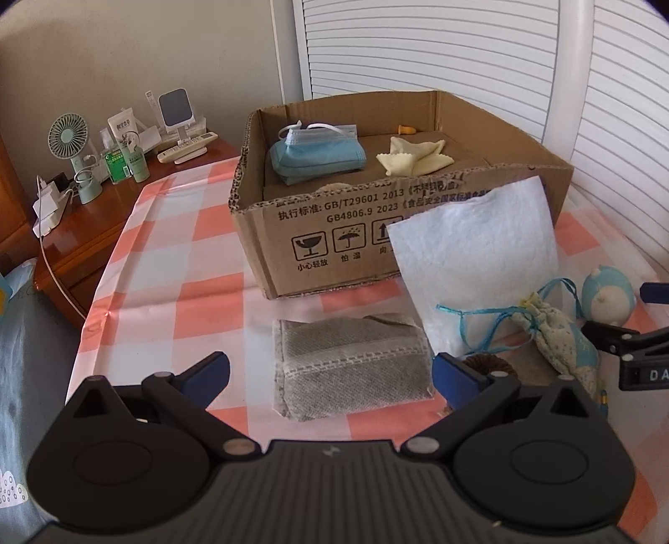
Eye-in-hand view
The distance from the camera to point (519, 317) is 6.4 in.
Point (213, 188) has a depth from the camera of 13.6 in.
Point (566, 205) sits 10.6 in from the camera.
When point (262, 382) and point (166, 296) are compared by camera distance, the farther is point (166, 296).
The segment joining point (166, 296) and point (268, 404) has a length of 5.1 in.
